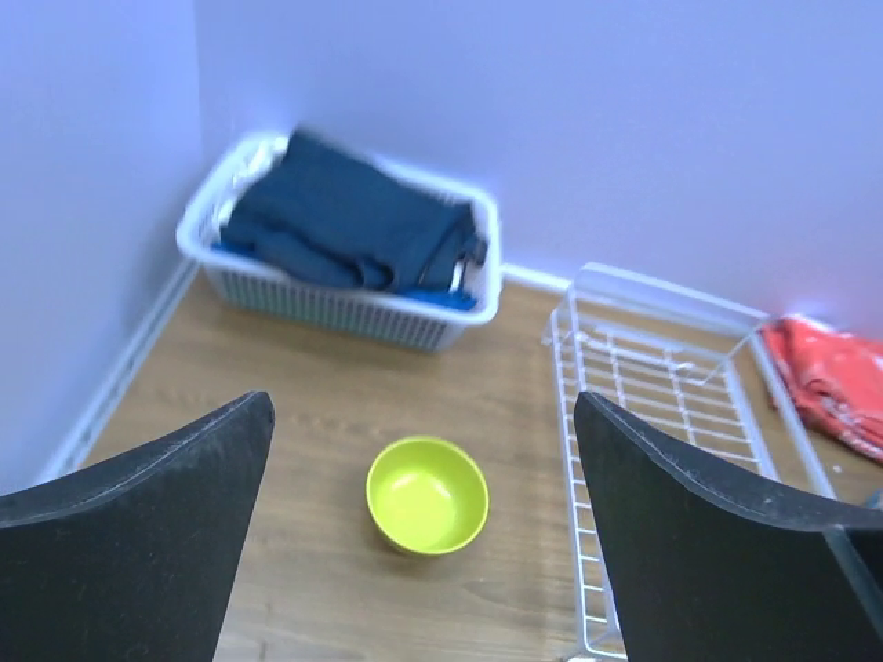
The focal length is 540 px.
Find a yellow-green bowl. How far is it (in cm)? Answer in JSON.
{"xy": [424, 486], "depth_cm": 53.2}
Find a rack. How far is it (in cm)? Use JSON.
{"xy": [682, 385], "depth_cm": 75.7}
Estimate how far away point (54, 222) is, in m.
0.44
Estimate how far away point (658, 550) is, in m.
0.09
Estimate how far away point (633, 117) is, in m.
0.67
